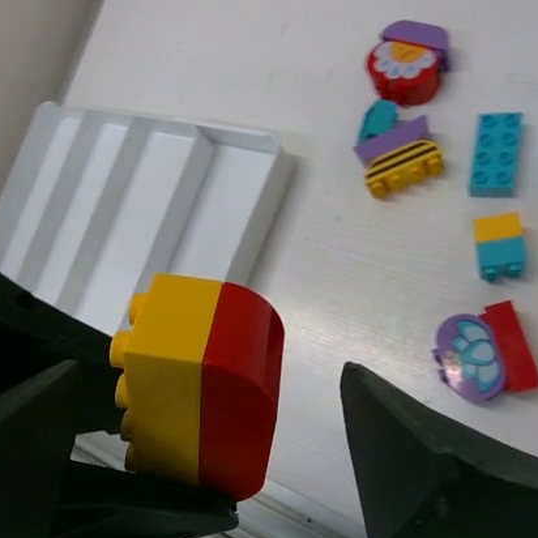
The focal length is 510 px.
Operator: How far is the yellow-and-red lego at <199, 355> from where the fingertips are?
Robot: 30 millimetres
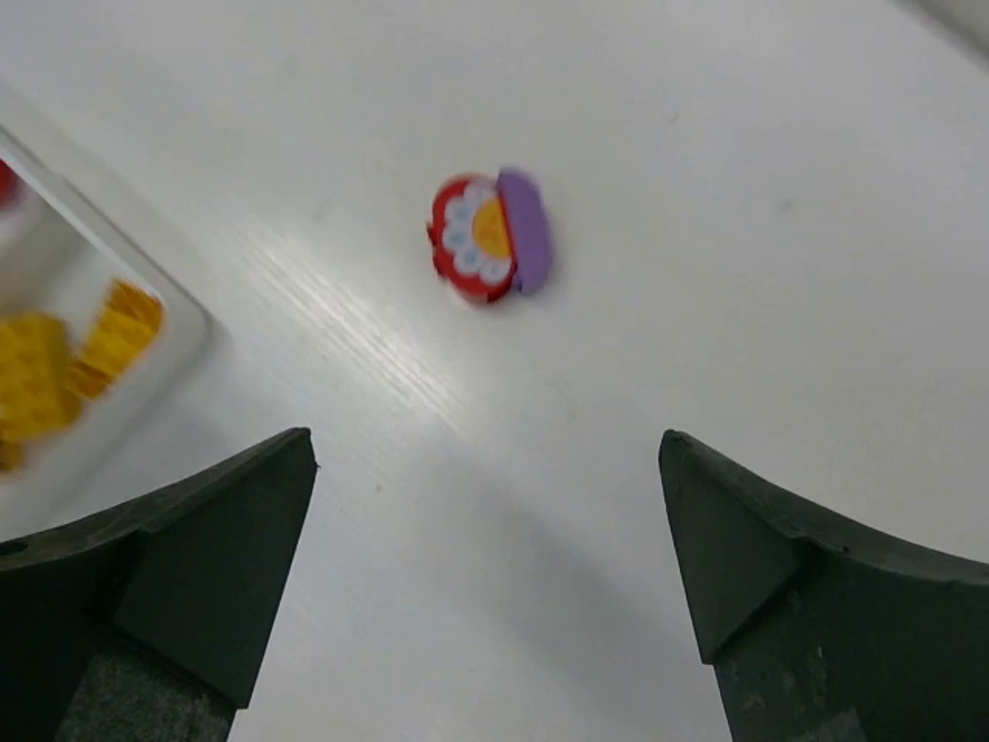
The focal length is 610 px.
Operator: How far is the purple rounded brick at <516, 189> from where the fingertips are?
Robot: 197 millimetres
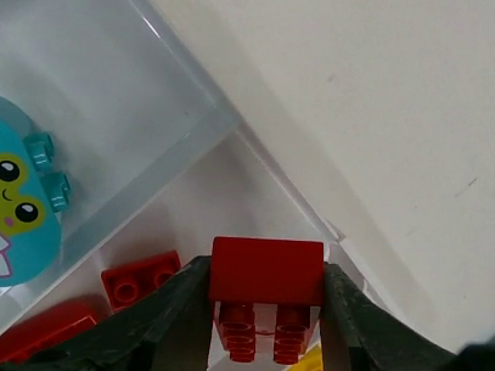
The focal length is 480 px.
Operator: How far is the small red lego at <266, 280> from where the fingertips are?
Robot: 17 millimetres
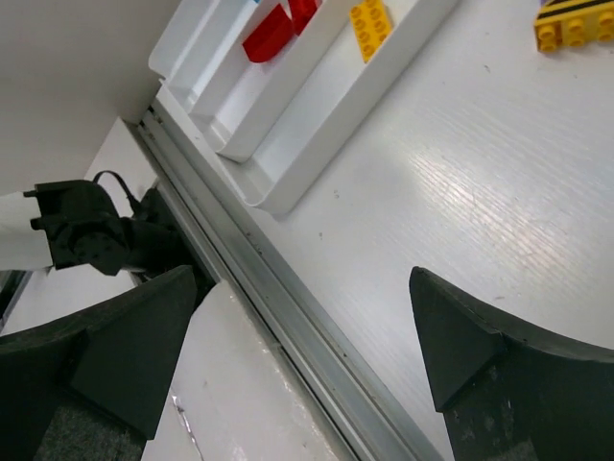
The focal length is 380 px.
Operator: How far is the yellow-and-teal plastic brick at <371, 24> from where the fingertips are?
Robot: 283 millimetres
